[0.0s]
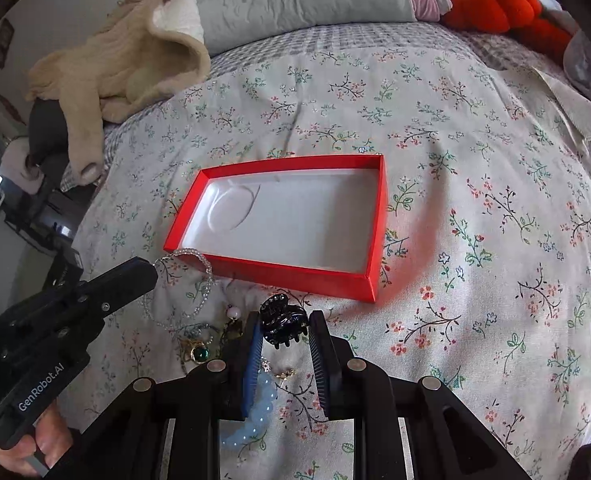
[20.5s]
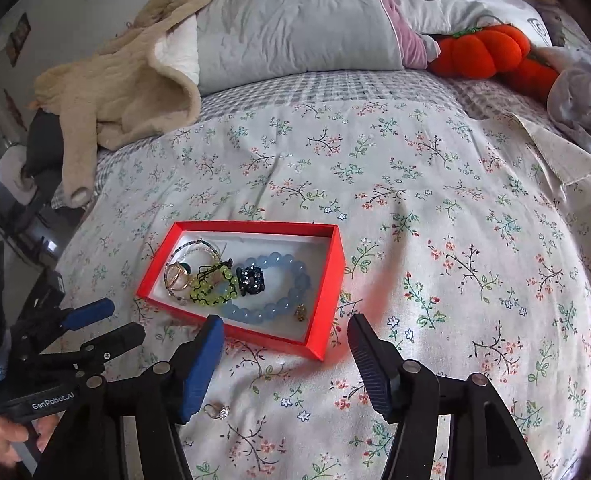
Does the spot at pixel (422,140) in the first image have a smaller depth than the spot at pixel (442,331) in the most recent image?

Nope.

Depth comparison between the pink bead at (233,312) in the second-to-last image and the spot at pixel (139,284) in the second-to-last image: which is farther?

pink bead at (233,312) in the second-to-last image

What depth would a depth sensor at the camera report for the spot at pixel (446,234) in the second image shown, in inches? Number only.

8.5

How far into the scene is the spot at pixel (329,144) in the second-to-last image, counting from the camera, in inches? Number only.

10.3

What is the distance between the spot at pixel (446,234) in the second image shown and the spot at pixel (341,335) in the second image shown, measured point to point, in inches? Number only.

5.6

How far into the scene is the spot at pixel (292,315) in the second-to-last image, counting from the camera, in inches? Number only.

4.4

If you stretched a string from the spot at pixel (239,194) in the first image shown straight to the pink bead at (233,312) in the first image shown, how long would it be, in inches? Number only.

4.3

